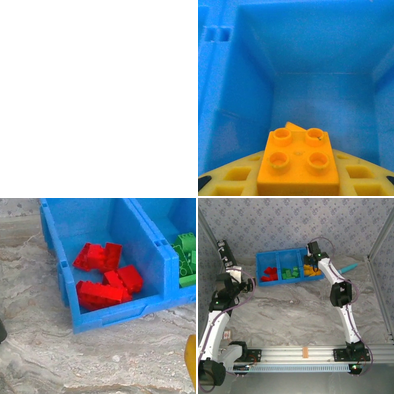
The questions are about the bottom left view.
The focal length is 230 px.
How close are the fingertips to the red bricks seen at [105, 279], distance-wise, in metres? 0.312 metres away.
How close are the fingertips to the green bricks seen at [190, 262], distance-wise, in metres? 0.390 metres away.
